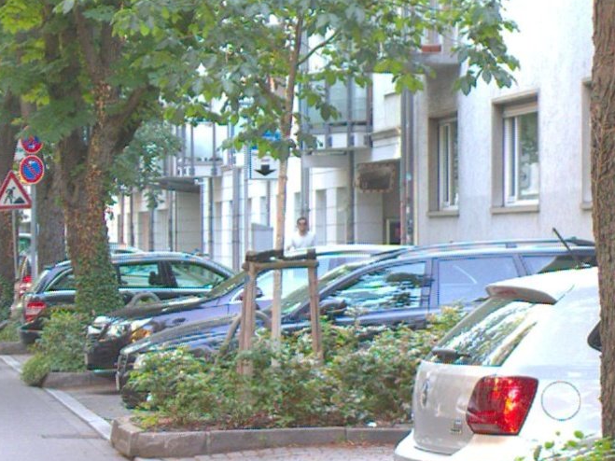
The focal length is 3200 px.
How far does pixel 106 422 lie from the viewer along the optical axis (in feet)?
94.1

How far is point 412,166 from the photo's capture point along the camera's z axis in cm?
5585

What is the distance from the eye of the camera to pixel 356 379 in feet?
79.4

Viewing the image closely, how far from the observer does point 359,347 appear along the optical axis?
26.1 m

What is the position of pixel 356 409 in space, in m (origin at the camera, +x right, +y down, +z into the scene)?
(0.37, 1.35, 24.37)

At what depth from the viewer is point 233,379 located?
2403 cm

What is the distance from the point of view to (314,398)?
79.3 feet

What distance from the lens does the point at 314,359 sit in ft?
79.0

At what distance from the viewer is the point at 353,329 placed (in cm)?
2602

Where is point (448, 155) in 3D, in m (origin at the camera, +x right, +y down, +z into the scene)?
(2.20, -1.18, 50.38)

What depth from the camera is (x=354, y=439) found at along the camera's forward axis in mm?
23658
